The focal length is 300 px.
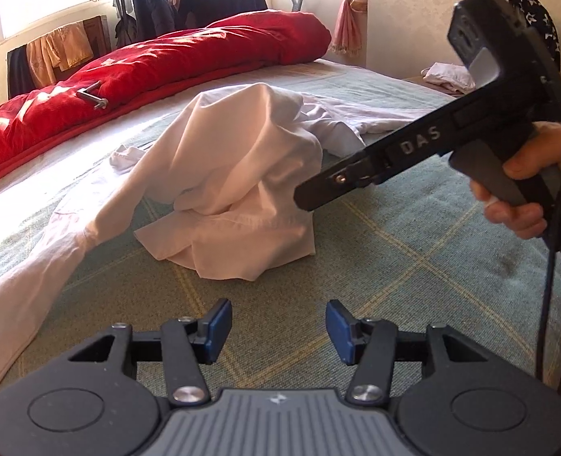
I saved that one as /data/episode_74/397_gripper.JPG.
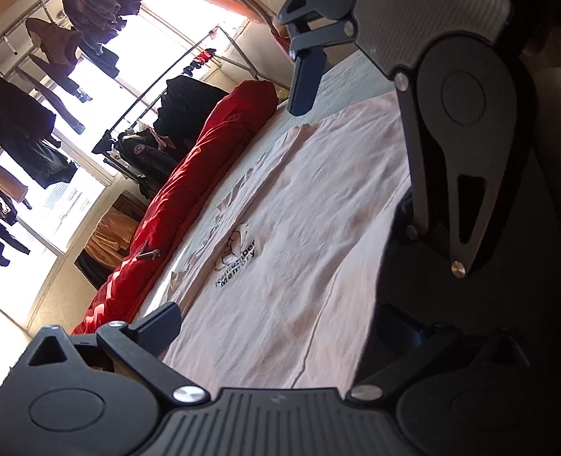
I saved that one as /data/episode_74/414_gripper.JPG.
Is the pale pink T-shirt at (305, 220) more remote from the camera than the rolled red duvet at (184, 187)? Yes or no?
no
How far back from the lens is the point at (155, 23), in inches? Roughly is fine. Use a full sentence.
Seen from the camera, the point at (155, 23) lies at a depth of 94 inches.
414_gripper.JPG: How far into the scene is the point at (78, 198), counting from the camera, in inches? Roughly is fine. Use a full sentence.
Looking through the camera, the point at (78, 198) is about 85 inches away.
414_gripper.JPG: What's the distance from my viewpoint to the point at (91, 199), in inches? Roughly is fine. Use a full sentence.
The camera sees the point at (91, 199) at a depth of 88 inches.
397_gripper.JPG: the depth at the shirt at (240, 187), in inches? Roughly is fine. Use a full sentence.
The distance from the camera to the shirt at (240, 187) is 8 inches.
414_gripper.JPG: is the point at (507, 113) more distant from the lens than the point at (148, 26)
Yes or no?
no
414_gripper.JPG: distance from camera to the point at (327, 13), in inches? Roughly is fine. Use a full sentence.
The camera sees the point at (327, 13) at a depth of 5 inches.
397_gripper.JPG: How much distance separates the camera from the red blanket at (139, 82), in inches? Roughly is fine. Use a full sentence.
Looking through the camera, the red blanket at (139, 82) is about 24 inches away.
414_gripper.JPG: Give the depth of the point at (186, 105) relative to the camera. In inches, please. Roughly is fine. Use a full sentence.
The depth at the point at (186, 105) is 78 inches.
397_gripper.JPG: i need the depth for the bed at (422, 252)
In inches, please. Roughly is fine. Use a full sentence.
The bed at (422, 252) has a depth from the camera of 9 inches.
